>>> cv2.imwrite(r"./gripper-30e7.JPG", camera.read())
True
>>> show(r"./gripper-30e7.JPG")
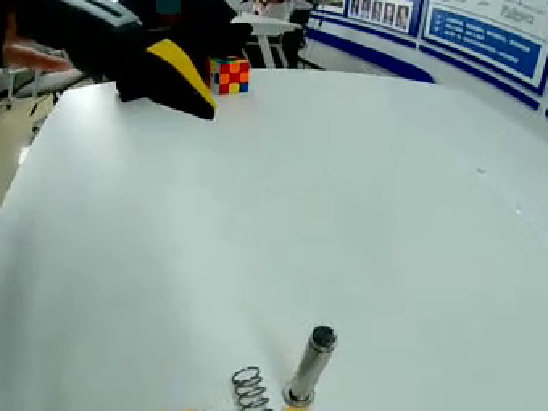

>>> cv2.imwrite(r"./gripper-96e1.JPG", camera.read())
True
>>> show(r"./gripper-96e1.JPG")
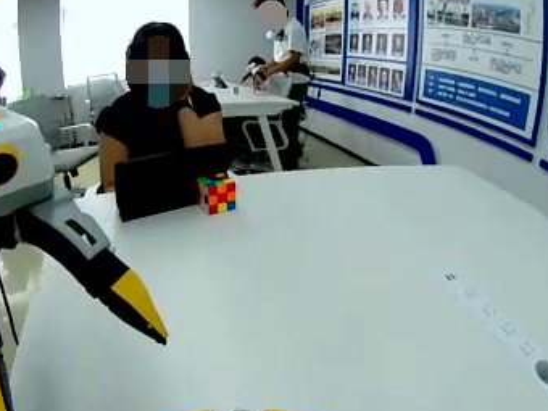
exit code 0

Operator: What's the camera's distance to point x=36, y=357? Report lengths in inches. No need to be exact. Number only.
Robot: 11
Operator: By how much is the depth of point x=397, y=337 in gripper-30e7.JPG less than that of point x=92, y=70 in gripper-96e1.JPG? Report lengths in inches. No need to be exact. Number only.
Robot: 143
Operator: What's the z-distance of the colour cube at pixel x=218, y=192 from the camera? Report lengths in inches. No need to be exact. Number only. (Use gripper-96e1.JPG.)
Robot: 24
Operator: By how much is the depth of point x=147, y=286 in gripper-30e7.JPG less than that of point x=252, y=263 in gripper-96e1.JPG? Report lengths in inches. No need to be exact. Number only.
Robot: 10
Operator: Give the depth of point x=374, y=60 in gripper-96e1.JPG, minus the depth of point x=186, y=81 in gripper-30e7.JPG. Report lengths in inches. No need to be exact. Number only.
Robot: 117
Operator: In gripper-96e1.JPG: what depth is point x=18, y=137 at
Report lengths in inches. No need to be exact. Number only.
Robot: 6
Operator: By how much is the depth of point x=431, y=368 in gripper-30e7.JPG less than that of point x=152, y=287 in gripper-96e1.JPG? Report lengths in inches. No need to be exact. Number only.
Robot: 9
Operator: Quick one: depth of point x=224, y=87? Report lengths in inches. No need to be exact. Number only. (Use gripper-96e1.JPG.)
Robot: 122
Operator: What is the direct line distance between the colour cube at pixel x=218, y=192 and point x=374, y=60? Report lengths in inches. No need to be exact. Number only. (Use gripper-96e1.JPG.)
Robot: 123
